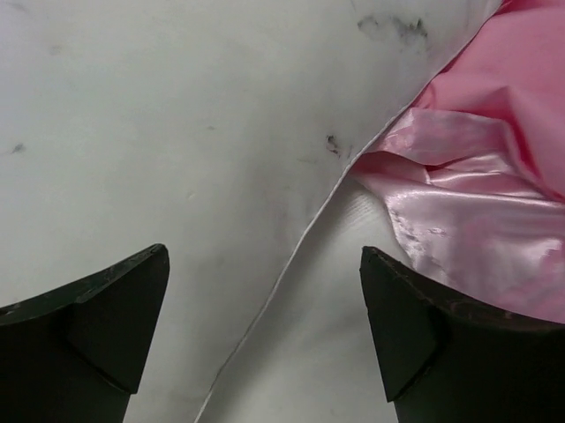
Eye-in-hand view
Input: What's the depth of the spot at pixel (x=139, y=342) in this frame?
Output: roughly 119 millimetres
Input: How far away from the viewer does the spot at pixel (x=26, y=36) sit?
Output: roughly 172 millimetres
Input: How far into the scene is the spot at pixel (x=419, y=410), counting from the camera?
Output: roughly 88 millimetres
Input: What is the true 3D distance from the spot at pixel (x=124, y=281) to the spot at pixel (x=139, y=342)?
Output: roughly 25 millimetres
